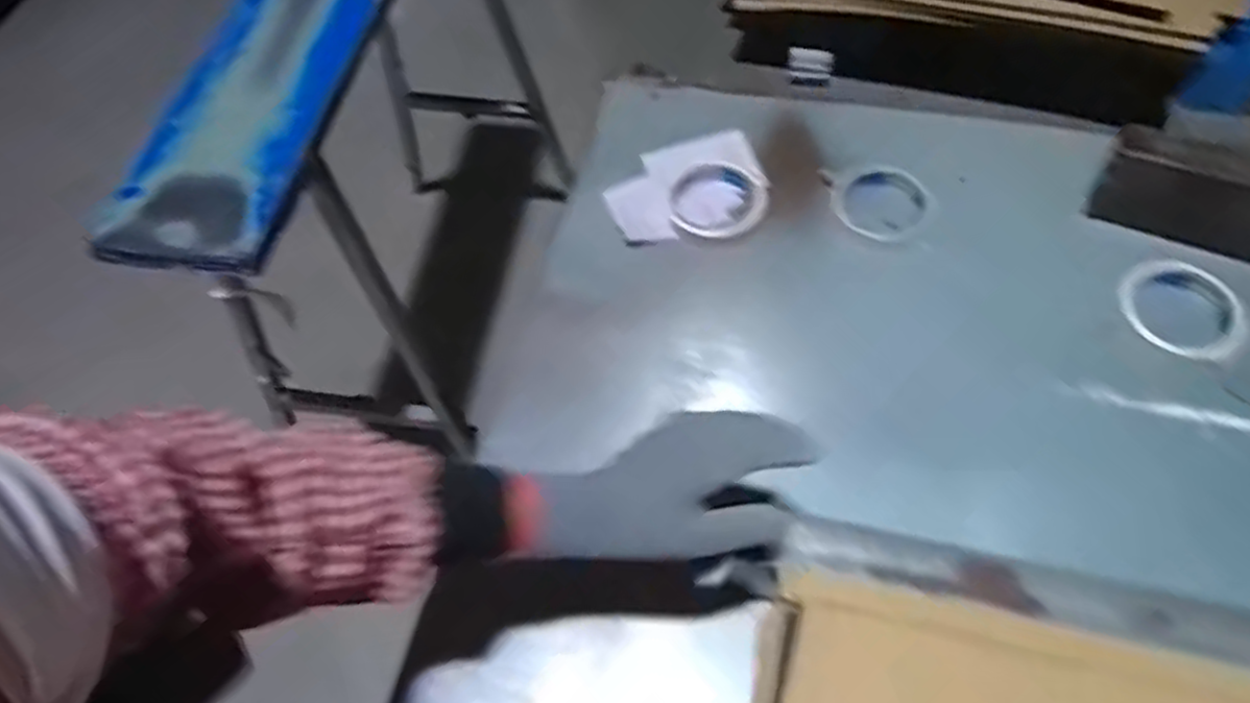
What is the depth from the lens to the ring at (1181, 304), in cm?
67.7
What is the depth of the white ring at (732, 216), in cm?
77.3
